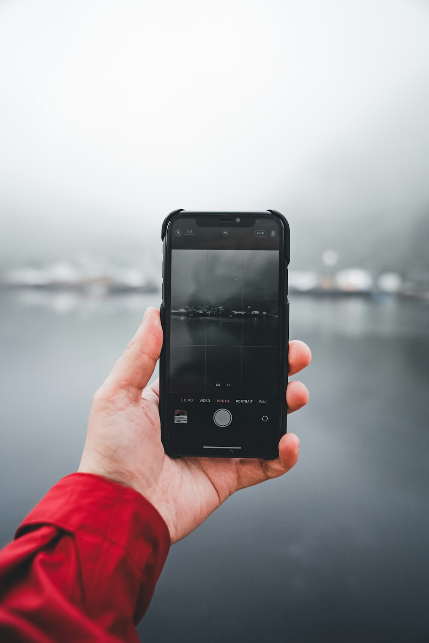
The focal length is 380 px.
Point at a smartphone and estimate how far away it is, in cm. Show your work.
Position in the image: (223, 335)
Opposite edges: (222, 456), (227, 213)
Apparent size = sqrt((227 - 222)^2 + (456 - 213)^2) = 243 px
True size ≈ 14.5 cm
Distance from the camera = focal length * true size / apparent size = 380 * 14.5 / 243 = 22.7 cm
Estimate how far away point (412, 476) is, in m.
0.29
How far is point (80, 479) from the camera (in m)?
0.18
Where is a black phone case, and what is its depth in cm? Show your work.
Position in the image: (282, 336)
Opposite edges: (219, 455), (236, 212)
Apparent size = sqrt((236 - 219)^2 + (455 - 212)^2) = 244 px
True size ≈ 14.5 cm
Distance from the camera = focal length * true size / apparent size = 380 * 14.5 / 244 = 22.6 cm
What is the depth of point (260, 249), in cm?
22.8
